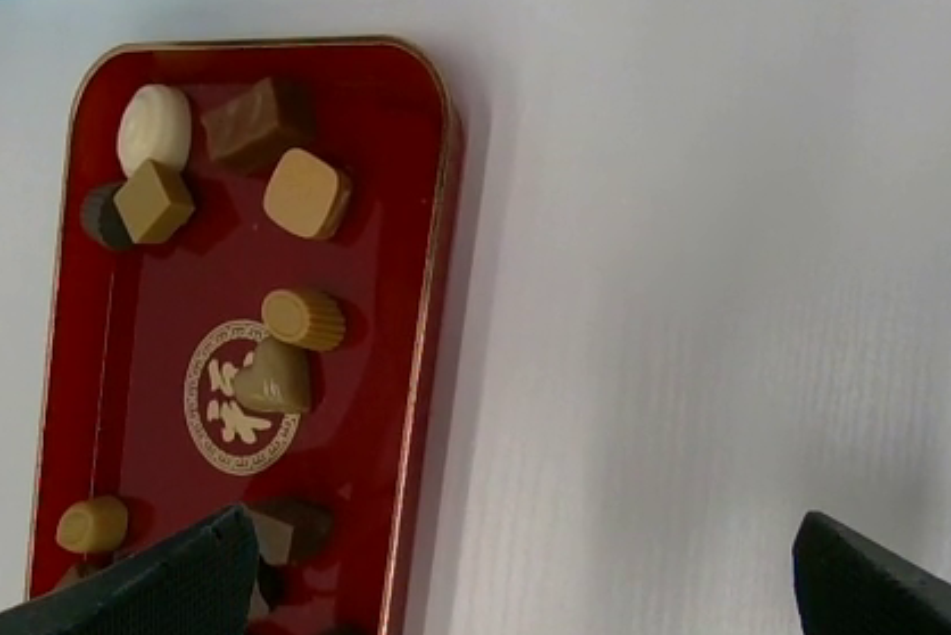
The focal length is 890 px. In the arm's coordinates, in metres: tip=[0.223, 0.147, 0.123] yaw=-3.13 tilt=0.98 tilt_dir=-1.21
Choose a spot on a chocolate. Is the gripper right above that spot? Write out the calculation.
Chocolate: pixel (265, 121)
Spot straight below the gripper: (706, 496)
Gap right in the image ~ -0.140 m
Gap up in the image ~ 0.119 m
Image right, in the arm's axes = (cos(yaw), sin(yaw)) = (cos(-3.13), sin(-3.13)) = (-1.000, -0.012)
Image up, in the arm's axes = (-sin(yaw), cos(yaw)) = (0.012, -1.000)
Move = gap right * image right + gap up * image up = -0.140 * (-1.000, -0.012) + 0.119 * (0.012, -1.000) = (0.141, -0.117) m
New position = tip + move = (0.223, 0.147) + (0.141, -0.117) = (0.364, 0.030) m
Distance to move = sqrt(0.141**2 + (-0.117)**2) = 0.183 m
Lined up (within 0.02 m)? 0.183 >= 0.02, so no
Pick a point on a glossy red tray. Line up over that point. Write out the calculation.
Glossy red tray: pixel (142, 319)
Spot straight below the gripper: (706, 496)
Gap right in the image ~ -0.217 m
Gap up in the image ~ 0.060 m
Image right, in the arm's axes = (cos(yaw), sin(yaw)) = (cos(-3.13), sin(-3.13)) = (-1.000, -0.012)
Image up, in the arm's axes = (-sin(yaw), cos(yaw)) = (0.012, -1.000)
Move = gap right * image right + gap up * image up = -0.217 * (-1.000, -0.012) + 0.060 * (0.012, -1.000) = (0.218, -0.057) m
New position = tip + move = (0.223, 0.147) + (0.218, -0.057) = (0.441, 0.090) m
Distance to move = sqrt(0.218**2 + (-0.057)**2) = 0.225 m
Already lined up (within 0.02 m)? 0.225 >= 0.02, so no
